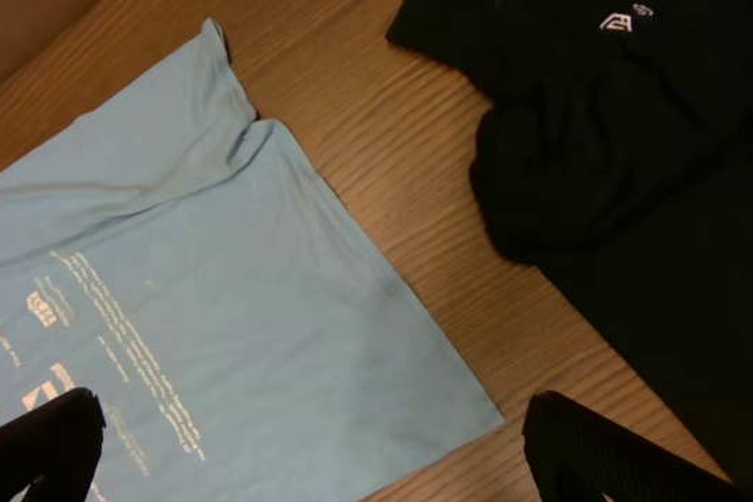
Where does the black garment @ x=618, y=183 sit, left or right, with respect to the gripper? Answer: right
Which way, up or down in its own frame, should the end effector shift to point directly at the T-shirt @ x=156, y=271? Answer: down
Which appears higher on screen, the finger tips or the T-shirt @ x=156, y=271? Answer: The T-shirt @ x=156, y=271.
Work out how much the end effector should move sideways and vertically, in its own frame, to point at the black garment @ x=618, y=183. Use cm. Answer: 22.8 to the right / 2.4 down
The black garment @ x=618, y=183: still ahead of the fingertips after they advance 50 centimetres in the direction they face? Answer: Nope.
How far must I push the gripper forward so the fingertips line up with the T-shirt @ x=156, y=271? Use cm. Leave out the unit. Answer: 32.7
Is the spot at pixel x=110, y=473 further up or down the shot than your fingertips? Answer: Down.
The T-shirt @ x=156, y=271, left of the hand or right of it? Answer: left
